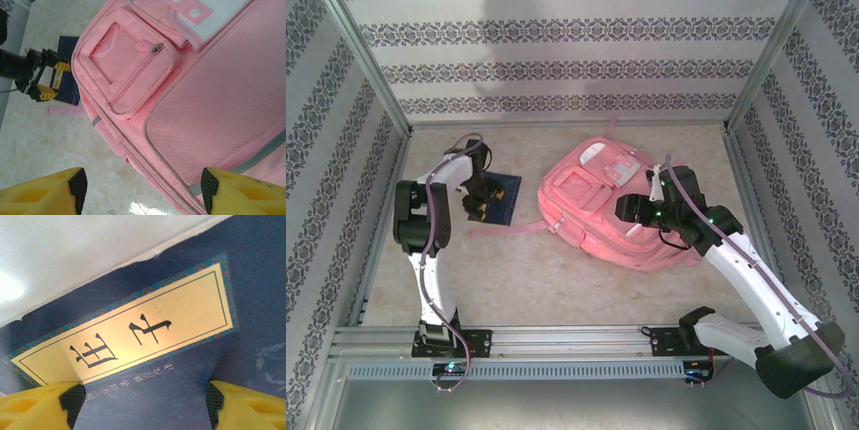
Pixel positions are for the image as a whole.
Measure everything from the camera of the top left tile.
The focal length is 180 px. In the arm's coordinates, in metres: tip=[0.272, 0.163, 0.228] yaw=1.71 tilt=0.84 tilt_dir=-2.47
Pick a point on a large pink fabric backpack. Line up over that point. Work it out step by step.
Large pink fabric backpack: pixel (223, 112)
Where the gripper would land: (189, 165)
Error right in the picture ~ 0.035 m
Error up in the picture ~ 0.050 m
Picture right, in the arm's axes = (cos(yaw), sin(yaw)) = (cos(1.71), sin(1.71)) = (-0.139, 0.990)
Picture up, in the arm's axes = (-sin(yaw), cos(yaw)) = (-0.990, -0.139)
Move = error right * picture right + error up * picture up = 0.035 * (-0.139, 0.990) + 0.050 * (-0.990, -0.139) = (-0.054, 0.028) m
New position = tip + move = (0.272, 0.163) + (-0.054, 0.028) = (0.218, 0.191) m
Length of the move = sqrt((-0.054)**2 + 0.028**2) = 0.061 m
Already lined up (within 0.02 m)? 0.061 >= 0.02, so no
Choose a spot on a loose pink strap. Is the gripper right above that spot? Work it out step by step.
Loose pink strap: pixel (63, 110)
Where the gripper would land: (189, 165)
Error right in the picture ~ -0.367 m
Error up in the picture ~ 0.126 m
Picture right, in the arm's axes = (cos(yaw), sin(yaw)) = (cos(1.71), sin(1.71)) = (-0.139, 0.990)
Picture up, in the arm's axes = (-sin(yaw), cos(yaw)) = (-0.990, -0.139)
Move = error right * picture right + error up * picture up = -0.367 * (-0.139, 0.990) + 0.126 * (-0.990, -0.139) = (-0.074, -0.381) m
New position = tip + move = (0.272, 0.163) + (-0.074, -0.381) = (0.198, -0.218) m
Length of the move = sqrt((-0.074)**2 + (-0.381)**2) = 0.388 m
Lined up (within 0.02 m)? 0.388 >= 0.02, so no
